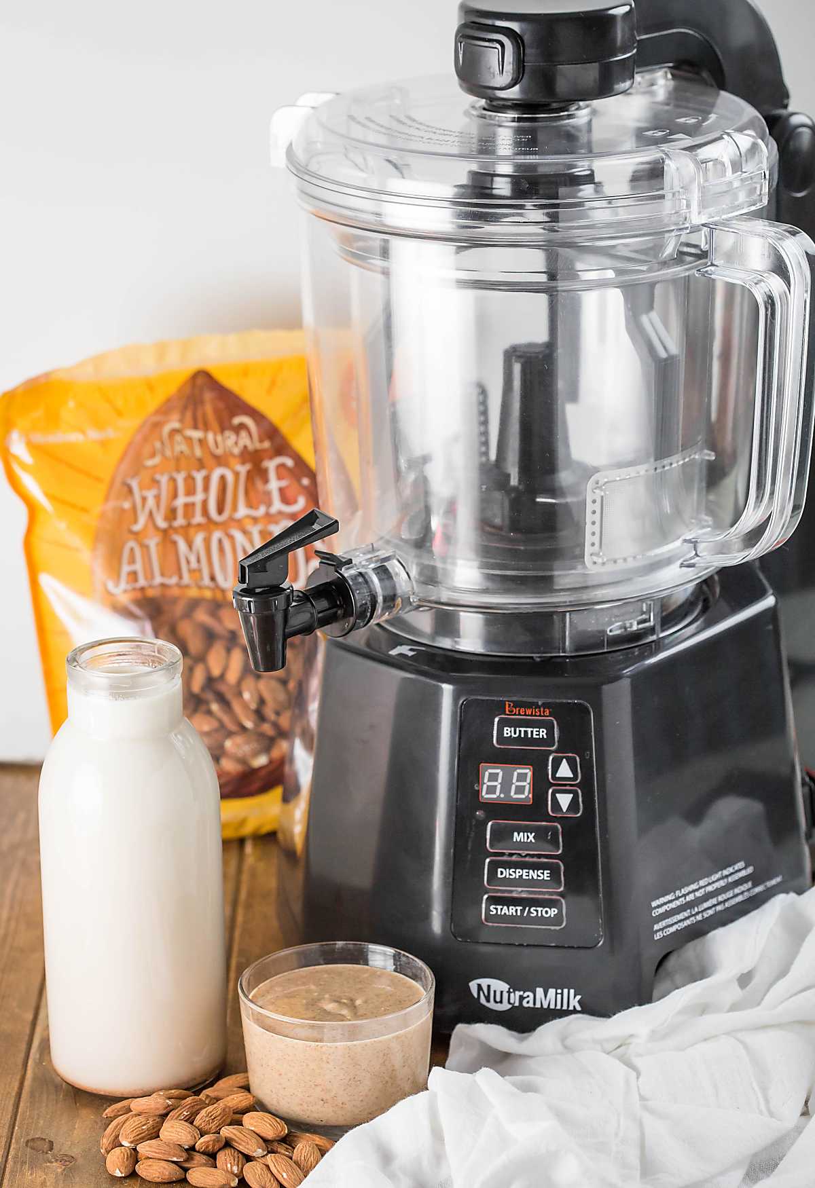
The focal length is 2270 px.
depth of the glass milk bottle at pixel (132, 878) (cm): 93
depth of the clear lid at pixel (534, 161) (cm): 91
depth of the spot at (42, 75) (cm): 113
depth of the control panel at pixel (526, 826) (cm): 94
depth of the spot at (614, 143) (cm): 92
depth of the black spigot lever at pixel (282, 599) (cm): 89
